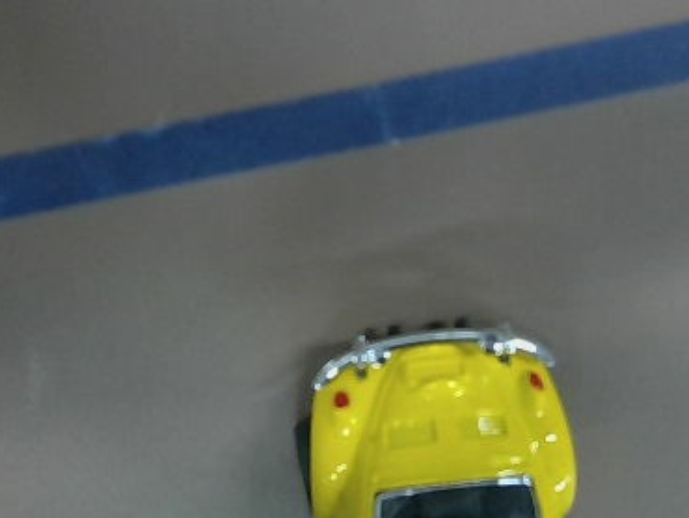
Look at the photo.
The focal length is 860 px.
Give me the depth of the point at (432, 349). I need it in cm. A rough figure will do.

It's 15 centimeters away.

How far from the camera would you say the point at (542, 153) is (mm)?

That's 151 millimeters.

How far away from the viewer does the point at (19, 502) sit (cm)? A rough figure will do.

I'd say 17 centimeters.

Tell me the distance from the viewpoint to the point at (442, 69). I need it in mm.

146 millimeters.

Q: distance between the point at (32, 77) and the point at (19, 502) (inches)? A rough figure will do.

3 inches or so.

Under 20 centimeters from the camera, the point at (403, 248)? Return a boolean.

true

